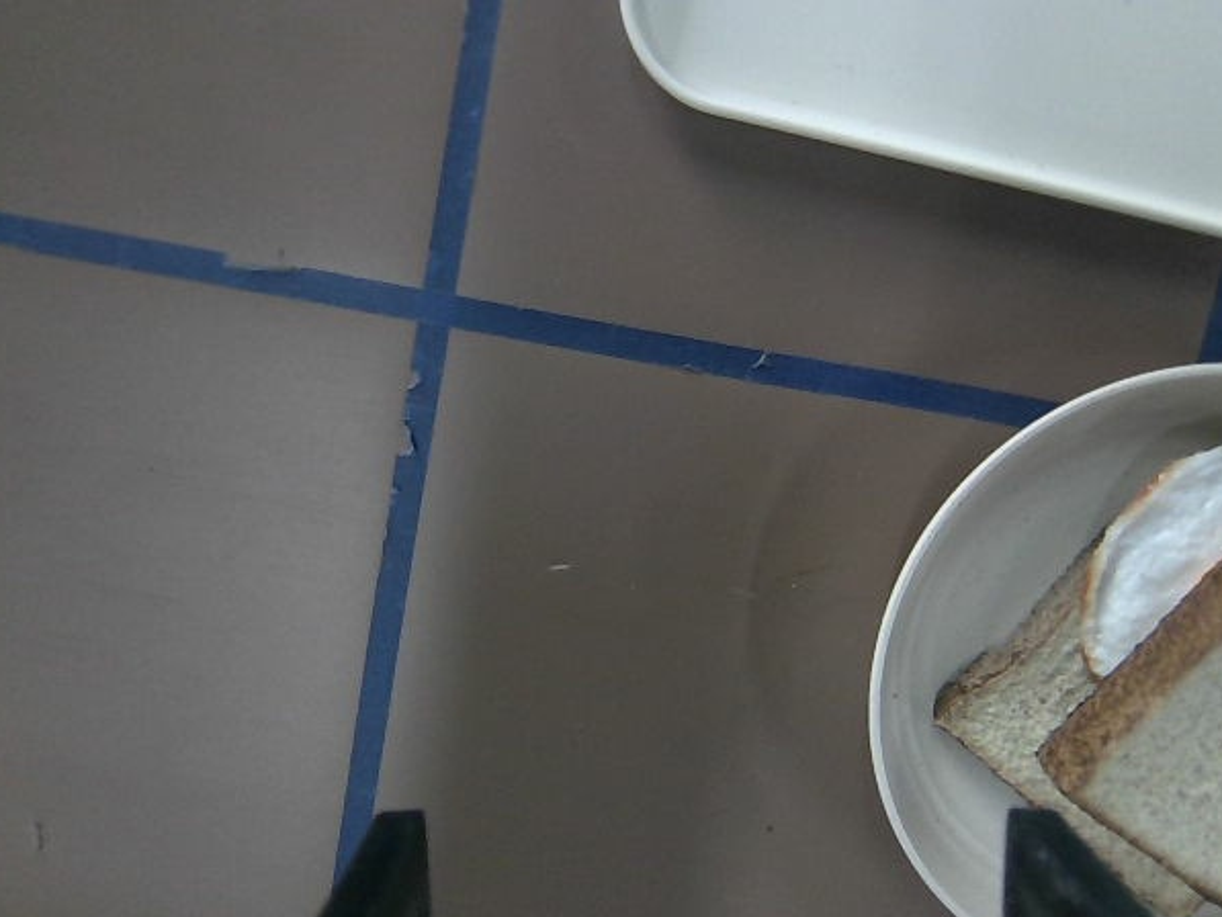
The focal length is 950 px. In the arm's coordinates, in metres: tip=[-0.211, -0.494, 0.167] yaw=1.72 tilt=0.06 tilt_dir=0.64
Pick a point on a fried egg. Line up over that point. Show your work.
Fried egg: pixel (1212, 496)
Spot straight below the gripper: (664, 600)
Offset right in the picture ≈ 0.160 m
Offset up in the picture ≈ 0.034 m
Picture right, in the arm's axes = (cos(yaw), sin(yaw)) = (cos(1.72), sin(1.72)) = (-0.149, 0.989)
Picture up, in the arm's axes = (-sin(yaw), cos(yaw)) = (-0.989, -0.149)
Move = offset right × picture right + offset up × picture up = 0.160 × (-0.149, 0.989) + 0.034 × (-0.989, -0.149) = (-0.057, 0.153) m
Goal = tip + move = (-0.211, -0.494) + (-0.057, 0.153) = (-0.268, -0.341) m
Distance to move = √((-0.057)² + 0.153²) = 0.163 m
Already lined up (within 0.02 m)? 0.163 ≥ 0.02, so no
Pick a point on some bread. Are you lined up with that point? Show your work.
Bread: pixel (1171, 752)
Spot straight below the gripper: (664, 600)
Offset right in the picture ≈ 0.140 m
Offset up in the picture ≈ -0.035 m
Picture right, in the arm's axes = (cos(yaw), sin(yaw)) = (cos(1.72), sin(1.72)) = (-0.149, 0.989)
Picture up, in the arm's axes = (-sin(yaw), cos(yaw)) = (-0.989, -0.149)
Move = offset right × picture right + offset up × picture up = 0.140 × (-0.149, 0.989) + (-0.035) × (-0.989, -0.149) = (0.014, 0.144) m
Goal = tip + move = (-0.211, -0.494) + (0.014, 0.144) = (-0.197, -0.350) m
Distance to move = √(0.014² + 0.144²) = 0.145 m
Lined up (within 0.02 m)? 0.145 ≥ 0.02, so no
